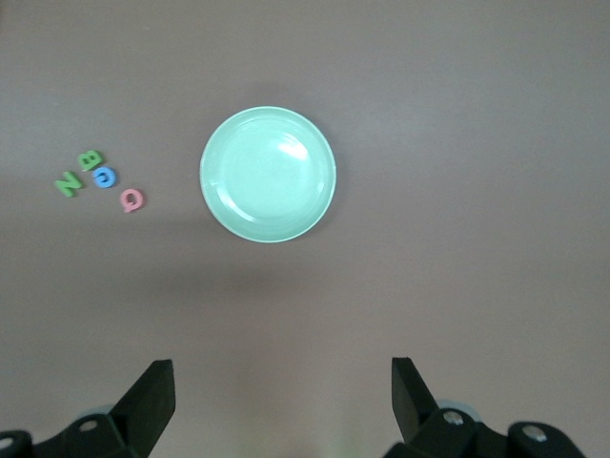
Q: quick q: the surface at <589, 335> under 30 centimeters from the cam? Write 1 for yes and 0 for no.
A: 0
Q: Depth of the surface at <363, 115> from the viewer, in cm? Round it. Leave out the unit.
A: 55
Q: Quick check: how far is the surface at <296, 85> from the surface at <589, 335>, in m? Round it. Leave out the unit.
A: 0.62
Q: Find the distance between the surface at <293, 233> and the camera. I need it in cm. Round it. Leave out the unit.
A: 56
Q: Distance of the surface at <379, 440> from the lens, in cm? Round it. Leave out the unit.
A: 64
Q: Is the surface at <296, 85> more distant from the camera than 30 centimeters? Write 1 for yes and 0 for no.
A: 1
